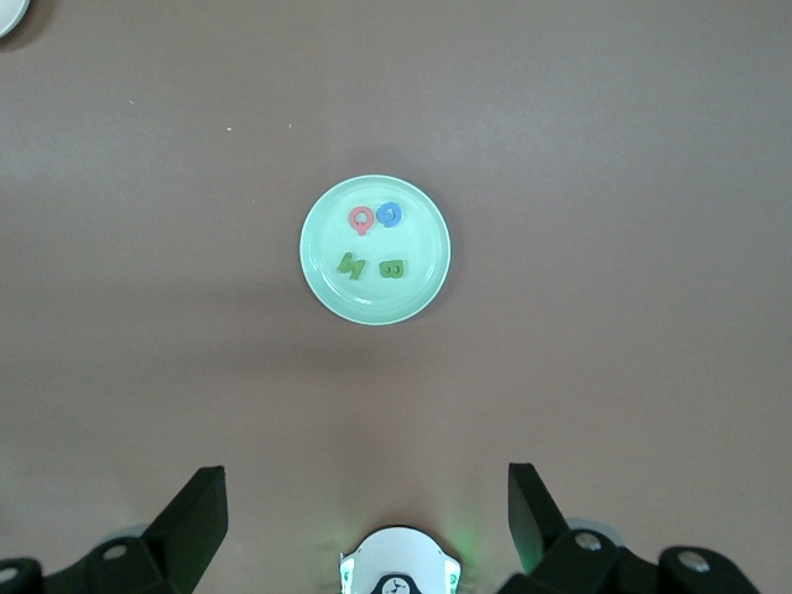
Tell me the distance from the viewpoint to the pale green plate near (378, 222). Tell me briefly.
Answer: The pale green plate near (378, 222) is at a depth of 64.3 centimetres.
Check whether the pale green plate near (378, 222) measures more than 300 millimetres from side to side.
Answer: nope
